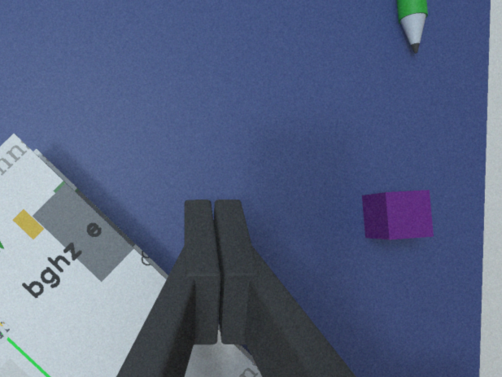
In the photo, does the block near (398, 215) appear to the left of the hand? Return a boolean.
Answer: false
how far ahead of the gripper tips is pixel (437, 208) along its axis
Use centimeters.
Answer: Pixel (437, 208): 3.7 centimeters.
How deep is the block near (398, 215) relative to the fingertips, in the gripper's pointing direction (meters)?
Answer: Roughly 0.017 meters ahead of the tips.
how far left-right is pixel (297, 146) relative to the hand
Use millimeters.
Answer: That's 39 millimeters right.
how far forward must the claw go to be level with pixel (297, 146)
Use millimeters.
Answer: 46 millimeters along the approach axis.
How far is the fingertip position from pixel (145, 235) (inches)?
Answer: The gap is 1.4 inches.
